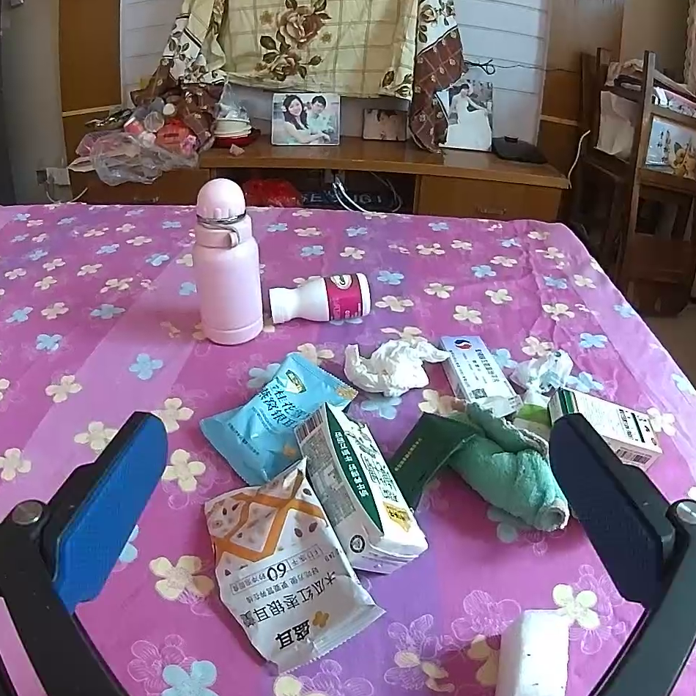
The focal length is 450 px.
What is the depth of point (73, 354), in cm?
42.2
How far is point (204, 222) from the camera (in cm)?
40.4
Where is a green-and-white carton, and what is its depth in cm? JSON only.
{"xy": [364, 489], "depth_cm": 25.0}
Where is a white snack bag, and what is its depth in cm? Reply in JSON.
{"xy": [287, 573], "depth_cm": 22.1}
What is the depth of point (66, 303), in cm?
51.0
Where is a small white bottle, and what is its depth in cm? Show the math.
Pixel: (324, 298)
Edges: (267, 302), (370, 296)
Span in the image = sqrt((370 - 267)^2 + (302 - 296)^2) = 103 px
True span: about 11.2 cm
Distance from the camera = focal length * true span / span in the image = 450 * 11.2 / 103 = 48.9 cm
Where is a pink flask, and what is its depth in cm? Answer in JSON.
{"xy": [228, 265], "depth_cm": 41.8}
